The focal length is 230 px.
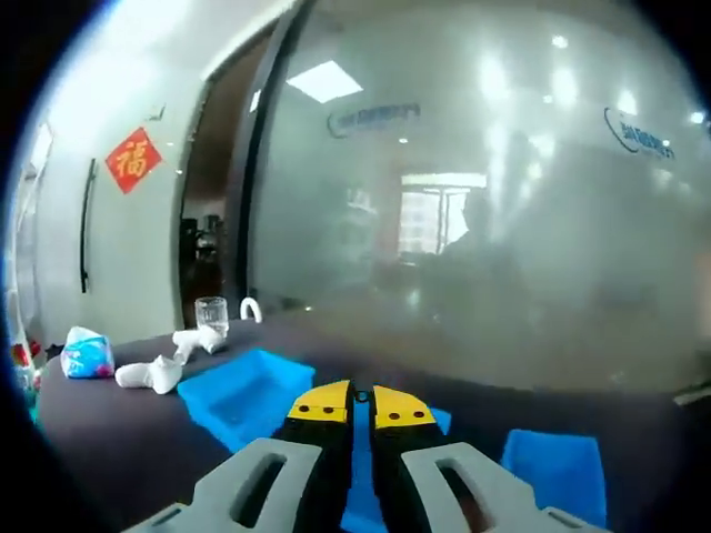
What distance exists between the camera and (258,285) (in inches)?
26.91

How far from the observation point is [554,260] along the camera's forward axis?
299mm

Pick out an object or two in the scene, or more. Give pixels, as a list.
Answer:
- tissue pack [87, 355]
- glass cup [211, 314]
- red square paper sign [133, 158]
- white cloths [156, 372]

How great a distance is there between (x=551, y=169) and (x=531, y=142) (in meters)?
0.057

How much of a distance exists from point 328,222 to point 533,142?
45.6 cm

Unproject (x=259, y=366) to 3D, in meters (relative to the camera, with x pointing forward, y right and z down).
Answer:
(0.328, -0.173, 0.149)

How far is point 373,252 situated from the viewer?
0.468 m

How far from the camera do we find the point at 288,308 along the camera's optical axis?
621 mm

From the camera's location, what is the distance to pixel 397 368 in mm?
421

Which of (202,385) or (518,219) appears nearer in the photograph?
(202,385)

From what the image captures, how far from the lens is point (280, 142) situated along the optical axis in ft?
1.920

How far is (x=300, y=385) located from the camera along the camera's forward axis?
0.278 metres

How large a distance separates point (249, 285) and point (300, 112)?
560 mm

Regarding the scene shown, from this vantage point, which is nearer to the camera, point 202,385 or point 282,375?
point 202,385

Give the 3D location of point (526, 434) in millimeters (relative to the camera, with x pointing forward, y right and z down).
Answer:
(163, 168, 171)

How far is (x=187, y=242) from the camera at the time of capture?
1172 millimetres

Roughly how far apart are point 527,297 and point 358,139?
0.457 metres

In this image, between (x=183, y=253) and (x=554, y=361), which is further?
(x=183, y=253)
